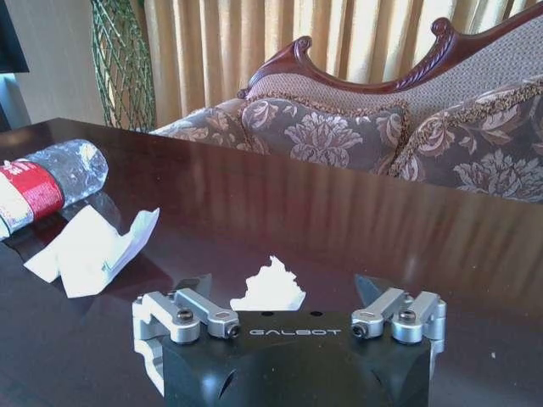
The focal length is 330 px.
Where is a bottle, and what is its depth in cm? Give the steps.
Pixel: (42, 182)
Edge pixels: (30, 154), (58, 210)
Span in the image = sqrt((58 - 30)^2 + (210 - 154)^2) = 63 px
Actual span ≈ 6.3 cm
Depth = focal length * actual span / span in the image = 330 * 6.3 / 63 = 33.0 cm
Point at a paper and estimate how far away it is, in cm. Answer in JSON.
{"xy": [89, 253], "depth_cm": 25.4}
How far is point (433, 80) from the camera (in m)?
1.35
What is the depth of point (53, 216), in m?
0.34
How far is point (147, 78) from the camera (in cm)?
189.4
